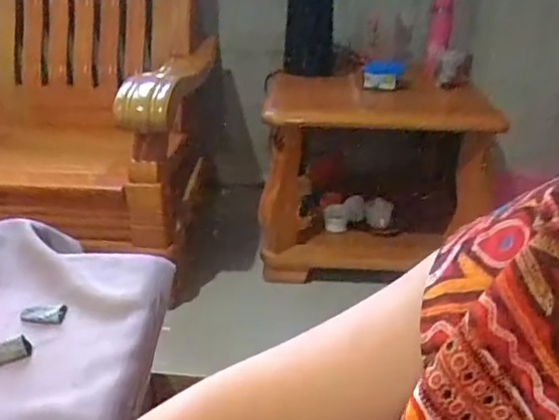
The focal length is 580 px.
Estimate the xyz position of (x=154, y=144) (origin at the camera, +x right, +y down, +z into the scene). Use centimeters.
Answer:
(-30.3, -15.8, 141.6)

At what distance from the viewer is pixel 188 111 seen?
146.9 cm

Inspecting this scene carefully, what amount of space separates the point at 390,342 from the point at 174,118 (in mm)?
1199

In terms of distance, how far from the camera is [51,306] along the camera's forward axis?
639 mm

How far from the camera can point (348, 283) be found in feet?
5.569

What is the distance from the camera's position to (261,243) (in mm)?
1838

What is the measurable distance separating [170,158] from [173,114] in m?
0.144

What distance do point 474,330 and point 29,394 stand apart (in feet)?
1.435

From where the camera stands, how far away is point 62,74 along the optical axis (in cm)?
244.9

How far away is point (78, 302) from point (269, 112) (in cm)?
94.6

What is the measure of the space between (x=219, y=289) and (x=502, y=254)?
4.758 feet

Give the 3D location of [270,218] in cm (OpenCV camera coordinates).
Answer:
(-2.9, 2.6, 176.0)

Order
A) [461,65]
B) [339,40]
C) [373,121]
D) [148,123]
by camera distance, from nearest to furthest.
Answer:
[148,123], [373,121], [461,65], [339,40]

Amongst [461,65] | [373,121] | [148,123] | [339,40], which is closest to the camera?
[148,123]

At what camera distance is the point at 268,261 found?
1.672m

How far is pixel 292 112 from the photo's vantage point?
1.475m

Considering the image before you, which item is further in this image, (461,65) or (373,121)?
(461,65)

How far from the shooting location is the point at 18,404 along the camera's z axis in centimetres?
51.6

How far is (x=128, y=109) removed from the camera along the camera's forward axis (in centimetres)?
132.4

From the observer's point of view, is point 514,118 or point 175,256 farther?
point 175,256

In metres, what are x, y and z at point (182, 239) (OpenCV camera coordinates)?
(-0.271, 0.082, 1.628)

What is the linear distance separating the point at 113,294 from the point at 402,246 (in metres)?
1.183
